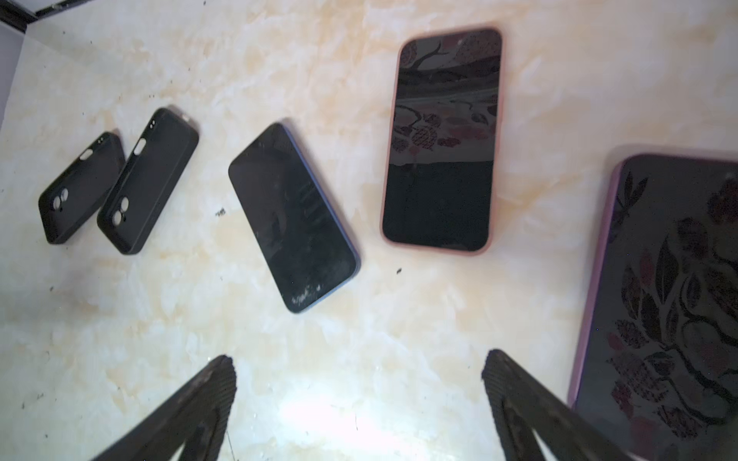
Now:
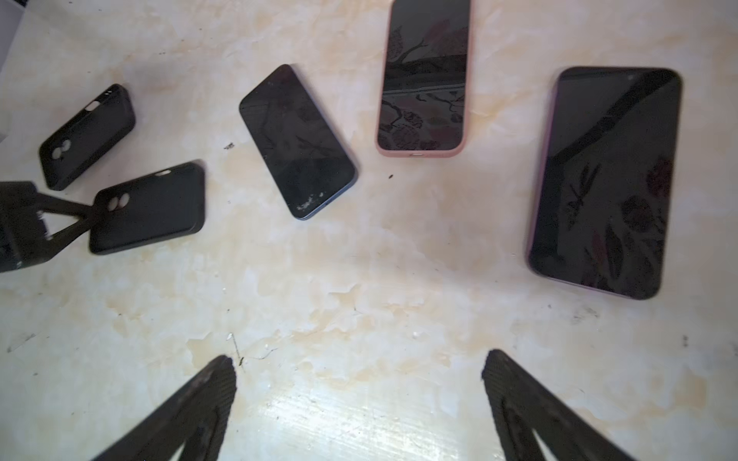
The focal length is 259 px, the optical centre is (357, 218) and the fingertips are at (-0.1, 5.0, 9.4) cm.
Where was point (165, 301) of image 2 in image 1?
[160, 381]
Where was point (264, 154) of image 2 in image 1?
[255, 230]
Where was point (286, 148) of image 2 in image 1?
[280, 226]
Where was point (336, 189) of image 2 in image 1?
[335, 283]
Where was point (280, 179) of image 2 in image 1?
[273, 263]
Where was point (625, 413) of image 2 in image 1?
out of view
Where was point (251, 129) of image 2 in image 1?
[241, 197]
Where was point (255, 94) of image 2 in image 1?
[246, 156]
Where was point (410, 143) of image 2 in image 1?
[422, 235]
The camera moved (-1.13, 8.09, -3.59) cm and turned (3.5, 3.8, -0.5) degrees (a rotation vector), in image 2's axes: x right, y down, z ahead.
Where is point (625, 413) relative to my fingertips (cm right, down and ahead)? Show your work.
Same point in image 1: out of view, so can't triangulate
Depth ≈ 15.3 cm
Right of the camera ≈ 15.8 cm
Down from the camera ≈ 10.8 cm
Offset = (right, down, depth) - fingertips = (15.8, 10.8, 15.3) - (-0.1, 5.0, 9.4) = (15.9, 5.8, 5.9) cm
Would closing now pinch that exact spot? no
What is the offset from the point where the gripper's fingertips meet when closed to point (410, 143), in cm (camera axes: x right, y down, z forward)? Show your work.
Same point in image 1: (422, 235)
Lens distortion: small
Corrected for the turn = (422, 235) rotated by (-3.5, -3.8, 0.5) degrees = (404, 251)
Disparity in y = 251 - 143 = 108 px
Pixels from centre = 251 - 218 = 33 px
Depth = (focal length · move down - pixels from centre · move ahead) / disparity = (259 · 8.09 - 33 · (-3.59)) / 108 = (2095.31 - (-118.47)) / 108 = 2213.78 / 108 = 20.5 cm
Right of the camera ≈ 4.2 cm
Down from the camera ≈ -5.6 cm
Offset = (right, down, depth) - fingertips = (4.2, -5.6, 20.5) - (-0.1, 5.0, 9.4) = (4.3, -10.6, 11.1) cm
Would closing now pinch that exact spot? no
